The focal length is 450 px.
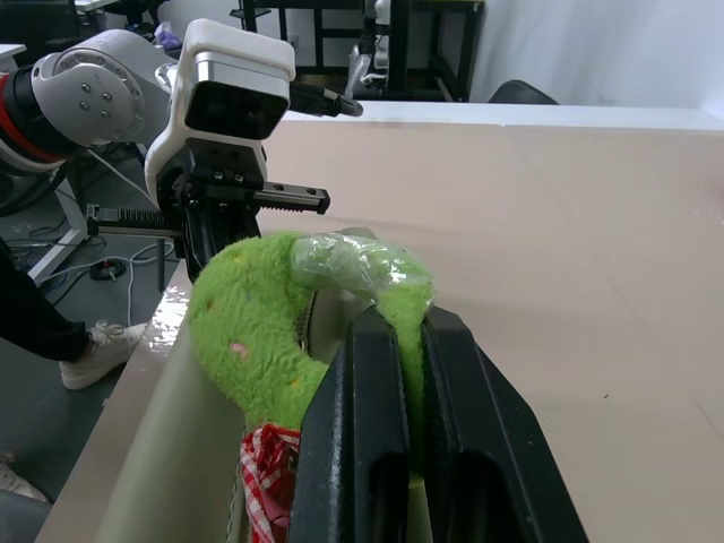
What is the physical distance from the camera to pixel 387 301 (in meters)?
0.089

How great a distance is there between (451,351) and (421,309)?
1.4 centimetres

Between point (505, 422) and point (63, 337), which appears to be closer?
point (505, 422)

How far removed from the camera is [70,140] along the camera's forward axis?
0.937 ft

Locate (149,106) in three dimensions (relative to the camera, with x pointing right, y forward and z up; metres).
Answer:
(-0.128, 0.277, 0.103)

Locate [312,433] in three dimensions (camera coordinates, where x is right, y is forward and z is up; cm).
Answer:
(-0.6, 6.2, -2.3)

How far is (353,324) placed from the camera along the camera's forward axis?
0.257 ft

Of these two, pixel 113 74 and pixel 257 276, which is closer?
pixel 257 276

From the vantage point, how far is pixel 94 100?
26.4 cm

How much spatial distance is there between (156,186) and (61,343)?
39.39 inches

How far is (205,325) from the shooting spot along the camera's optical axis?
11.4 centimetres

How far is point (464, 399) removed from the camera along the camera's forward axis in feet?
0.212

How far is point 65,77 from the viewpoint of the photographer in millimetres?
256

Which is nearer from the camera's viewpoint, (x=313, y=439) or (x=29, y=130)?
(x=313, y=439)

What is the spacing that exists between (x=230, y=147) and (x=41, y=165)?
0.543 feet

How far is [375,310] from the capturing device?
87mm

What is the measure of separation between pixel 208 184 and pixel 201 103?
0.039 metres

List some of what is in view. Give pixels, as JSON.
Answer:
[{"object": "ring", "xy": [255, 341]}, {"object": "red-and-white cord", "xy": [266, 476]}]
